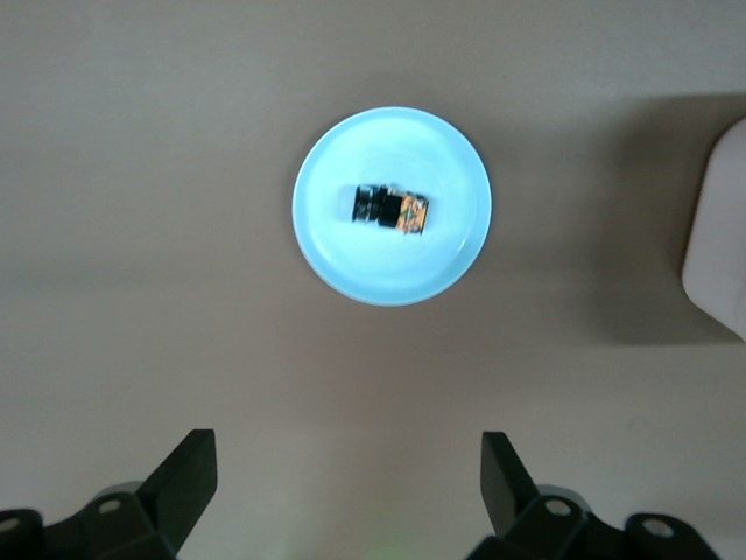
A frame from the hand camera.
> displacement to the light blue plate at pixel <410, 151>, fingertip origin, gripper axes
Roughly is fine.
To get to the light blue plate at pixel <410, 151>: 41 mm to the right, 163 mm up and 267 mm forward.
